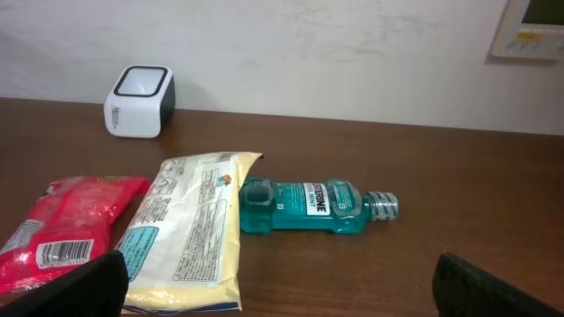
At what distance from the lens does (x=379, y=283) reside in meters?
0.296

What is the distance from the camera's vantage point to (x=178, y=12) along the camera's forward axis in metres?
0.544

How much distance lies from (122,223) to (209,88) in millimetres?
342

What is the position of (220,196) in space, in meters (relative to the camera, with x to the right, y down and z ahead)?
(-0.061, 0.038, 0.315)

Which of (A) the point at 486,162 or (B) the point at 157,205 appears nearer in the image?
(B) the point at 157,205

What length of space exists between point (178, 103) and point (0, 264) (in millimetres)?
421

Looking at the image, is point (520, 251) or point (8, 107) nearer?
point (520, 251)

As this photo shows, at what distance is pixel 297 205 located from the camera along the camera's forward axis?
33.4 cm

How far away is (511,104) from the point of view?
1.946ft

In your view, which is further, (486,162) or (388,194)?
(486,162)

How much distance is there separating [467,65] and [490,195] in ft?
0.852

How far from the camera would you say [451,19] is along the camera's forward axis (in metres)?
0.525

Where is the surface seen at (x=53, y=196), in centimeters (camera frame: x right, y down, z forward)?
(-23.3, 3.9, 31.7)

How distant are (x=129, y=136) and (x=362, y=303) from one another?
429 mm

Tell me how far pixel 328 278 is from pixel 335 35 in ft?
1.367

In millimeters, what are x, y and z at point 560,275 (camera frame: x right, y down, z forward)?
(275, 116, 315)

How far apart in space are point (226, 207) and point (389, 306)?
0.170 metres

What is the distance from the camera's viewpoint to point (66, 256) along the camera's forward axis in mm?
264

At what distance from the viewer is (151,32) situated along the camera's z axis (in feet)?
1.851

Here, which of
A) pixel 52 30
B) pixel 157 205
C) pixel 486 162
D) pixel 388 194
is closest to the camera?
pixel 157 205

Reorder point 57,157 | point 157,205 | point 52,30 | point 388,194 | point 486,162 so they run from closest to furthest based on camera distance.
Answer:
1. point 157,205
2. point 388,194
3. point 57,157
4. point 486,162
5. point 52,30

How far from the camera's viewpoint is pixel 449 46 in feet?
1.795

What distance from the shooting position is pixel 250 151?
0.501 m
